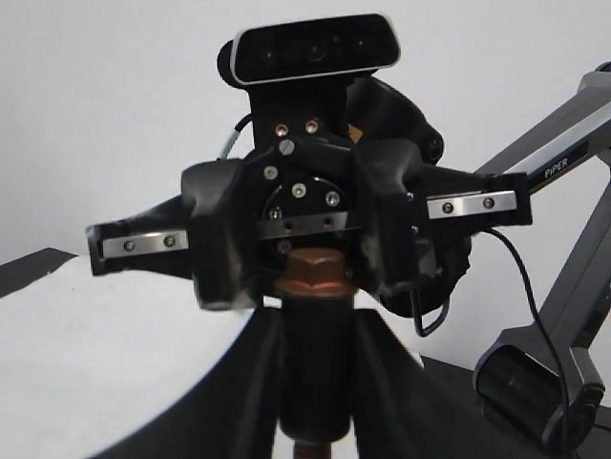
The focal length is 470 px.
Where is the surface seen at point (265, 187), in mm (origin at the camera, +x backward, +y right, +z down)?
(-180, -15, -8)

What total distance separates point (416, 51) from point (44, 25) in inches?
21.04

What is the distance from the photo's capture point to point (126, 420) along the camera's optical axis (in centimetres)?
47.4

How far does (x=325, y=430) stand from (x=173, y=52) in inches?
25.32

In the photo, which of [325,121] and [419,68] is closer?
[325,121]

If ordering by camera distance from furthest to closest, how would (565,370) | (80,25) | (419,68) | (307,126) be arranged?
(80,25) > (419,68) > (565,370) > (307,126)

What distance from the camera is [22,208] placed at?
81.1 cm

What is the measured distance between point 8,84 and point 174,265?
0.735 meters

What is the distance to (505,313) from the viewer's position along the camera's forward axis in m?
0.708

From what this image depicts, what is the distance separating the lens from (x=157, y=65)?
67.1 centimetres

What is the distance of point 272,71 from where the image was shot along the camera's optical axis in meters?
0.195

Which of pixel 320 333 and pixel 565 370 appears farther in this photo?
pixel 565 370

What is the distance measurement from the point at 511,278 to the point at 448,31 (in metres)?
0.362

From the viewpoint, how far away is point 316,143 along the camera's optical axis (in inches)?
7.02

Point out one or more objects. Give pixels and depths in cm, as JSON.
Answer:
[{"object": "held bolt", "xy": [315, 272], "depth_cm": 10.5}, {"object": "black held sleeve", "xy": [315, 378], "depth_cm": 10.3}]

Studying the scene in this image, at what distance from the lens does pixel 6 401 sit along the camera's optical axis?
461 millimetres

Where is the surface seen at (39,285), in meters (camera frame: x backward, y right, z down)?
(-0.695, -0.389, 0.111)

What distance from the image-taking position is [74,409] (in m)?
0.473
